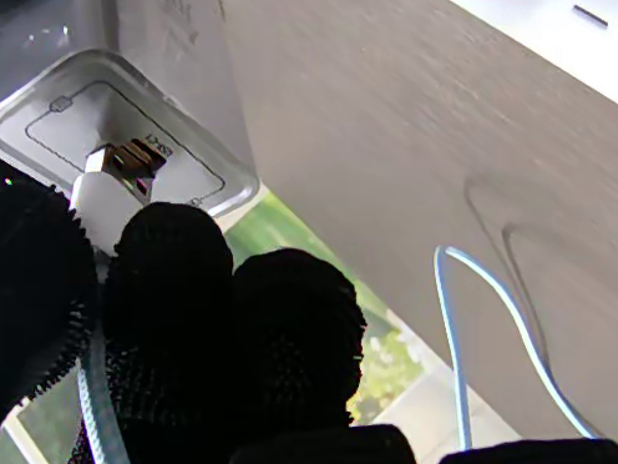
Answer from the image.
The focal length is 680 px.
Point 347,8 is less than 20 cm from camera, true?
no
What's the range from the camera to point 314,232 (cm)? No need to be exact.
approx. 55 cm
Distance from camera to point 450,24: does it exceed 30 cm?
no
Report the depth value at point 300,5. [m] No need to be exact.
approx. 0.29 m
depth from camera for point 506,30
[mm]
approx. 139 mm
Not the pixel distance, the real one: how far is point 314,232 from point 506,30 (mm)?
approx. 411 mm
